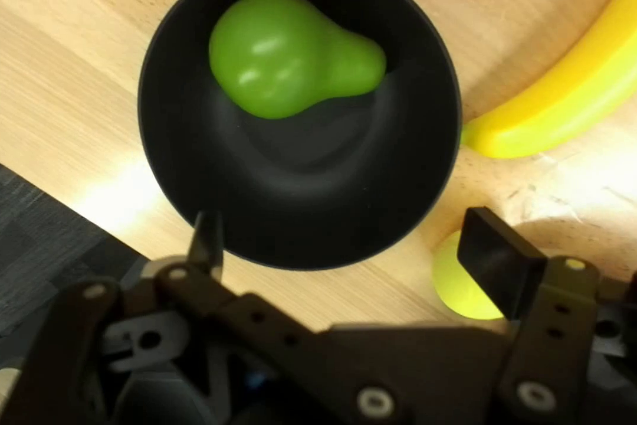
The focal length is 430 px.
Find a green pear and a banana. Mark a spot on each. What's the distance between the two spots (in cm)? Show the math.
Green pear: at (278, 59), depth ≈ 20.3 cm
Banana: at (573, 94), depth ≈ 22.1 cm
Offset across the image ≈ 15.1 cm
Depth offset = 22.1 − 20.3 = 1.8 cm
Total distance = √(offset across the image² + depth offset²) = √(15.1² + 1.8²) = 15.2 cm
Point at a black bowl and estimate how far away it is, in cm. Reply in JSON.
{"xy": [310, 218], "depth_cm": 28.8}
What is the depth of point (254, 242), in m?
0.267
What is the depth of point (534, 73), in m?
0.250
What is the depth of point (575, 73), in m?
0.223
